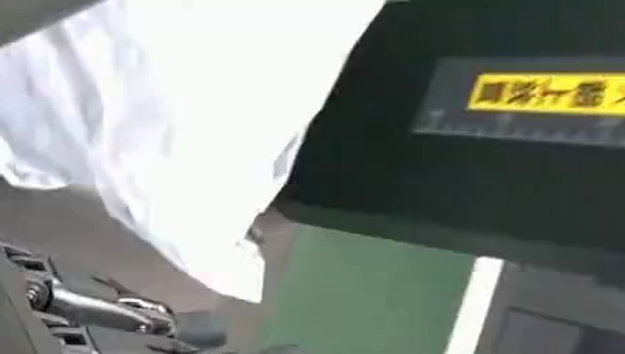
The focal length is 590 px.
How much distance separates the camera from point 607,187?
28.3cm

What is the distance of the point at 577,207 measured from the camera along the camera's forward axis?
0.936ft

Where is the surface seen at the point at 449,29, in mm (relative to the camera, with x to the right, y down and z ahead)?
(84, -90, 376)

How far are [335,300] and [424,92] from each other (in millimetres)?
221

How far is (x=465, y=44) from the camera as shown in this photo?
36.4 cm

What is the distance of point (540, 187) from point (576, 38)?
0.291 ft

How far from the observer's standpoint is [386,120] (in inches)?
14.57

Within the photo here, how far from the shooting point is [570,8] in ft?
1.11

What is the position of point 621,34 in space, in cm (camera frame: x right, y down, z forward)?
(15.8, -7.2, 31.6)

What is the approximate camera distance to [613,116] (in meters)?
0.30

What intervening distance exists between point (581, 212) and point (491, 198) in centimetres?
4.4

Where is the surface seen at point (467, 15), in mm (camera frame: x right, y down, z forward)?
(94, -98, 375)

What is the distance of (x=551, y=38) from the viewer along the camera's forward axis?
13.24 inches

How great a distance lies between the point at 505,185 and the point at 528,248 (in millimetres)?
35

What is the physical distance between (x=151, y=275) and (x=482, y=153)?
0.20 meters

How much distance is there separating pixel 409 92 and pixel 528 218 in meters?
0.11

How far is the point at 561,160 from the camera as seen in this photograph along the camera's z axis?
0.30 meters

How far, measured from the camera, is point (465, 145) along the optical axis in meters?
0.33
